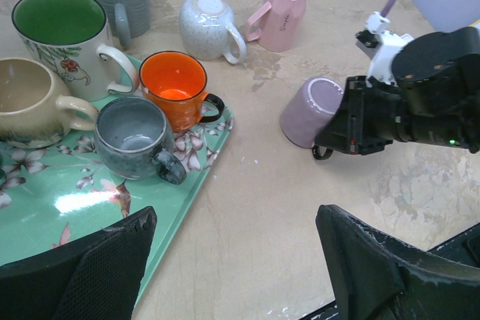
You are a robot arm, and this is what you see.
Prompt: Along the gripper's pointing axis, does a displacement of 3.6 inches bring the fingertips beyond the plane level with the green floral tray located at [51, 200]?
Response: no

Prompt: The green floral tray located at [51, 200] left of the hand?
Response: yes

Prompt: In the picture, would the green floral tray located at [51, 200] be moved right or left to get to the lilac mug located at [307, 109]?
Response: right

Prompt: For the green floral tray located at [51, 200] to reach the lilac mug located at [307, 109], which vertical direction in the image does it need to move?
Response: up

